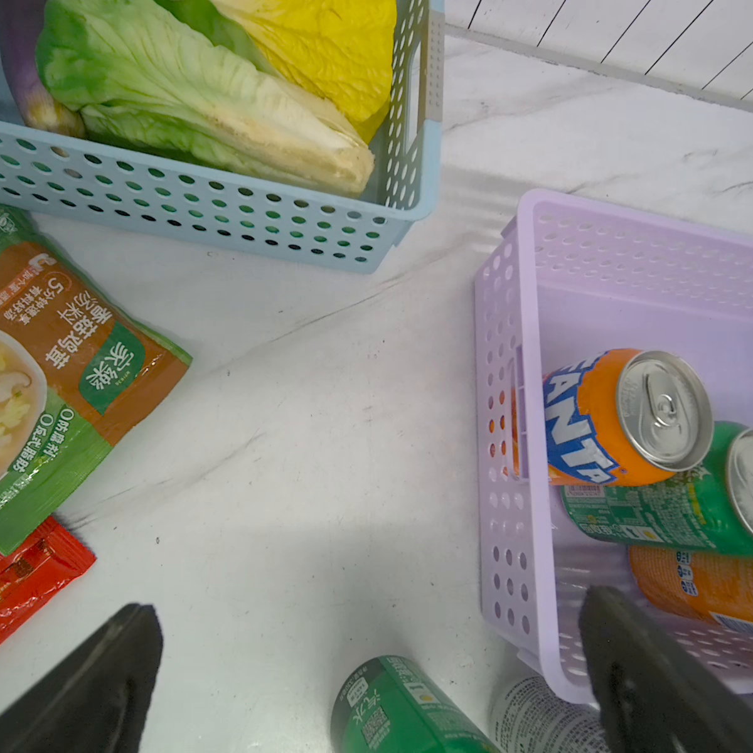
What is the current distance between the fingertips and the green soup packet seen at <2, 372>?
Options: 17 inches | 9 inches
9 inches
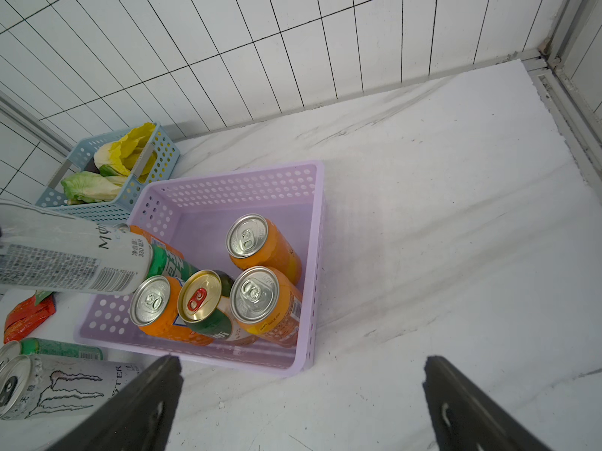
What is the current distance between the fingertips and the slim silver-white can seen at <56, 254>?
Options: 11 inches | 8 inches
11 inches
